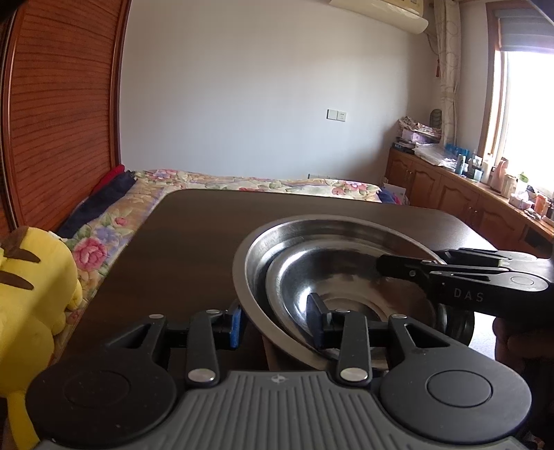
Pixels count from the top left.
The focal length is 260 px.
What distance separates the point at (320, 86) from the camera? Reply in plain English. The camera sees the point at (320, 86) at a depth of 1842 mm.
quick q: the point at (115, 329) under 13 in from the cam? Yes
